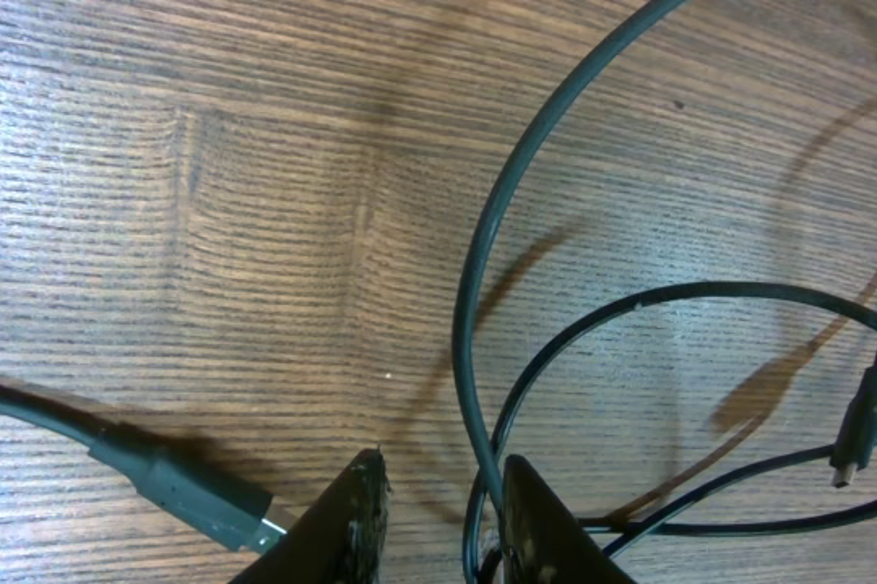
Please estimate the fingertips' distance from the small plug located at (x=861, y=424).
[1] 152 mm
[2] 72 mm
[1]
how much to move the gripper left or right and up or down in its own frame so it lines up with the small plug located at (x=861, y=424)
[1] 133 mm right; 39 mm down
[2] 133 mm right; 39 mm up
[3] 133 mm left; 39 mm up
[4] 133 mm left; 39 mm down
[1]
